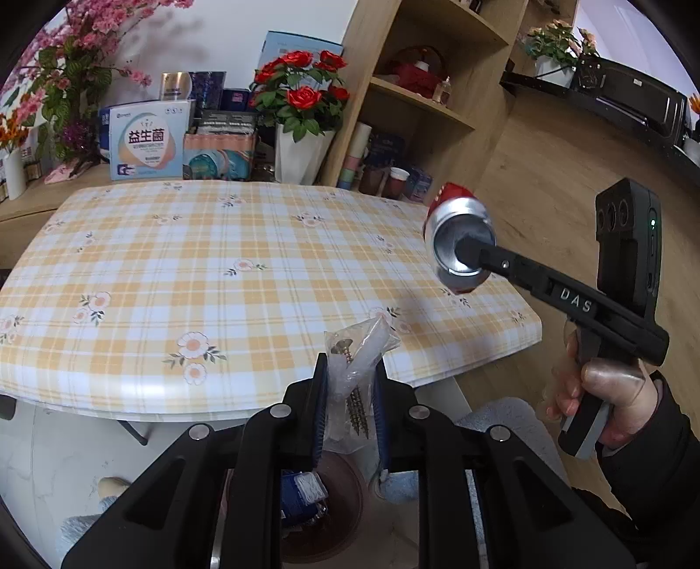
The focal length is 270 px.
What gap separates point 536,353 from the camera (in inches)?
26.64

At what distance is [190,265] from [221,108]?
2.182 ft

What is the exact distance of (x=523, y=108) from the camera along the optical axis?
62.4 cm

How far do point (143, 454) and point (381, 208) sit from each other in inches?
38.38

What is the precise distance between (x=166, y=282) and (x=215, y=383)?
177 mm

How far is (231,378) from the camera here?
26.4cm

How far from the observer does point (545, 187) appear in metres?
0.626

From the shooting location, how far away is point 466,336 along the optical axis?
435mm

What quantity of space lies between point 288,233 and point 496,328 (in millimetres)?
454

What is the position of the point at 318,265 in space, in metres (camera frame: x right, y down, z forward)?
(-0.051, -0.044, 0.456)

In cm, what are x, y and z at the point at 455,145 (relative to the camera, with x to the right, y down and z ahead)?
(38.3, -51.7, 80.7)

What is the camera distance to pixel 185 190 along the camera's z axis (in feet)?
1.731

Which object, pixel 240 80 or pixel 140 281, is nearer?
pixel 140 281

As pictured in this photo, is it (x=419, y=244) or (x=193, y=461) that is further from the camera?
(x=419, y=244)

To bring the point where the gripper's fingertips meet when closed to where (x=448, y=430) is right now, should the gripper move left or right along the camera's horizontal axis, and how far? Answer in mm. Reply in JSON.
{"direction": "right", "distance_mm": 29}

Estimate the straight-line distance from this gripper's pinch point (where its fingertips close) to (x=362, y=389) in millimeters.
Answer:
20

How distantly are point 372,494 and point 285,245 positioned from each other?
26.12 inches

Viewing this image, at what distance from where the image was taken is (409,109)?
0.915m

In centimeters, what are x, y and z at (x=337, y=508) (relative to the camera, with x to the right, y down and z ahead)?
(-2.3, 49.1, 46.3)

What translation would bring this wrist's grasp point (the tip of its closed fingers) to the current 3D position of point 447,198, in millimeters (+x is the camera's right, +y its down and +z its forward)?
(72, -102, 48)

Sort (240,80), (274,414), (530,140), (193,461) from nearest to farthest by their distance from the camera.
(193,461) < (274,414) < (530,140) < (240,80)

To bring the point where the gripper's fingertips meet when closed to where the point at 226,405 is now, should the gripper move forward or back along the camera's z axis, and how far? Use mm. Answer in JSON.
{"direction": "forward", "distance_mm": 119}

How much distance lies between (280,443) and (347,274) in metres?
0.403

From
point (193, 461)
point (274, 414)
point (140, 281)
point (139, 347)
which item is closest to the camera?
point (193, 461)

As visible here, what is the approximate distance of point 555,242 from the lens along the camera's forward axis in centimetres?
61.6

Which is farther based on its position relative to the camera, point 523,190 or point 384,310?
point 523,190

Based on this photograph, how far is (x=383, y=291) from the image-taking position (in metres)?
0.457
